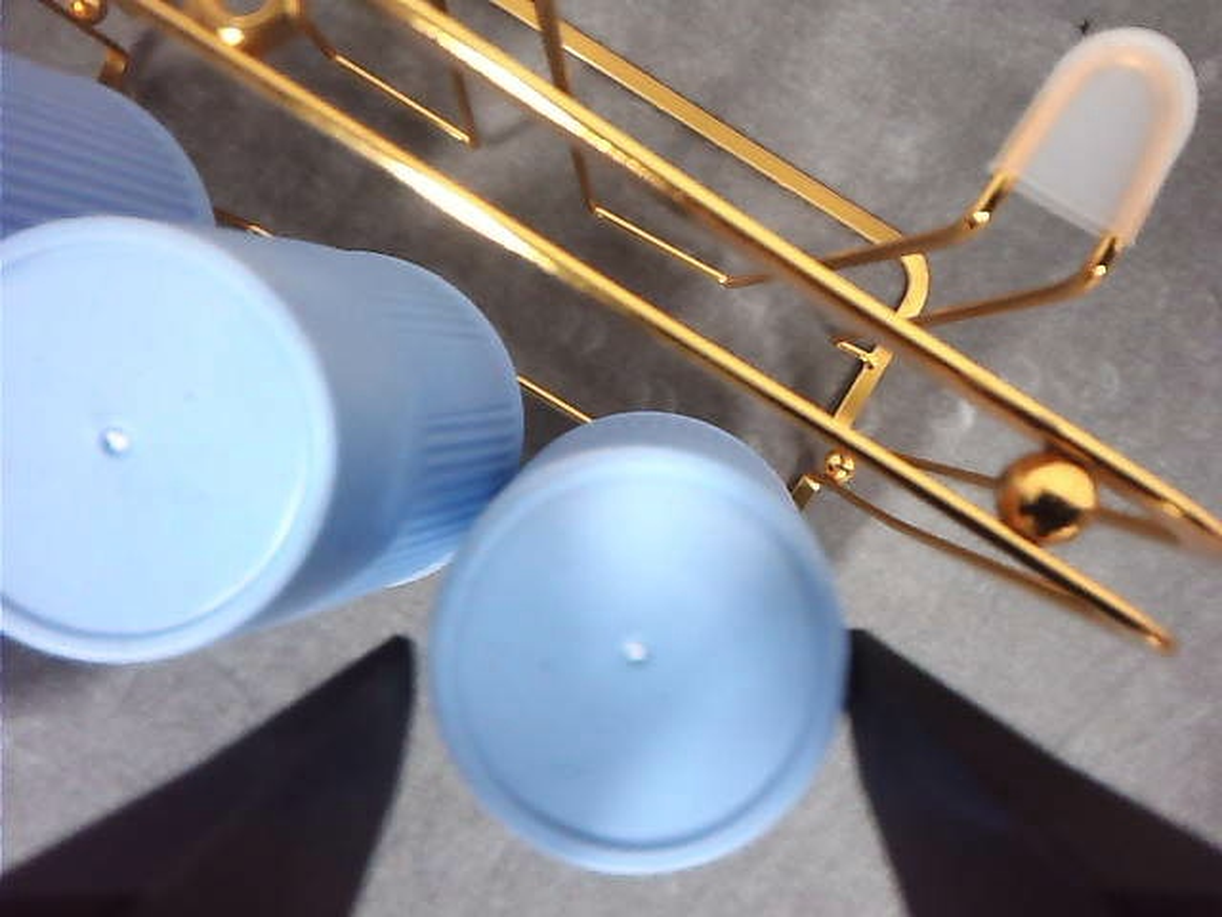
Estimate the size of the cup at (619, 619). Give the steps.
Physical size ~ 5.9 cm
Edges: (538, 455), (734, 848)
Size in pixels = sqrt((734 - 538)**2 + (848 - 455)**2) = 439 px
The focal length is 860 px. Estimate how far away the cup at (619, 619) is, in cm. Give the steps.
Depth = focal length * physical size / size in pixels = 860 * 5.9 / 439 = 11.6 cm
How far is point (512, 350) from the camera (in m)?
0.25
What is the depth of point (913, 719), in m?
0.10
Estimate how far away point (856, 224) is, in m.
0.25
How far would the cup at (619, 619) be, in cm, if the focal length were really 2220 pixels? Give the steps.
Depth = focal length * physical size / size in pixels = 2220 * 5.9 / 439 = 29.8 cm
